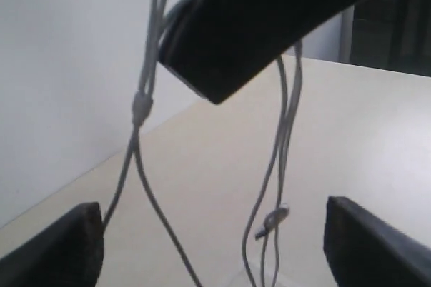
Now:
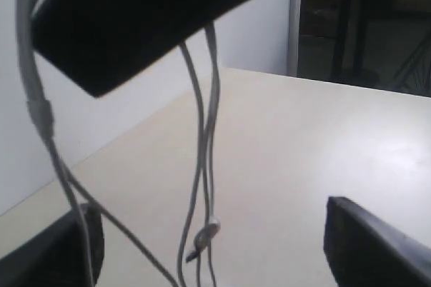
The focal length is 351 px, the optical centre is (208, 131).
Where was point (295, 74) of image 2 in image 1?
[349, 60]
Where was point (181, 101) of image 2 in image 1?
hidden
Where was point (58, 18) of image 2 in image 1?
moved
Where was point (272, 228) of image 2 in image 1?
[317, 215]
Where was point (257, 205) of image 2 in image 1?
[302, 192]
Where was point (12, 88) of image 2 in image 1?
[75, 72]
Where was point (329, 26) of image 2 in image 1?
[387, 10]
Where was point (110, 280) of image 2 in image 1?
[160, 252]
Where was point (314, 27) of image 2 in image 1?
[371, 10]
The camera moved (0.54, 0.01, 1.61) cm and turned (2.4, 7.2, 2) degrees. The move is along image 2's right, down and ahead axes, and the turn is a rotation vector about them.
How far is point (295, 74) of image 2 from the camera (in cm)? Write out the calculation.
Same point in image 1: (349, 60)
Lens distortion: small
Without the rotation = (349, 60) rotated by (-2.4, -7.2, -2) degrees = (297, 74)
Disparity in x = 297 - 295 = 2 px, too small to triangulate
Depth by eye: about 159.6 cm
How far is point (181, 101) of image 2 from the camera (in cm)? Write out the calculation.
Same point in image 1: hidden, so can't triangulate
Depth by eye: about 91.3 cm
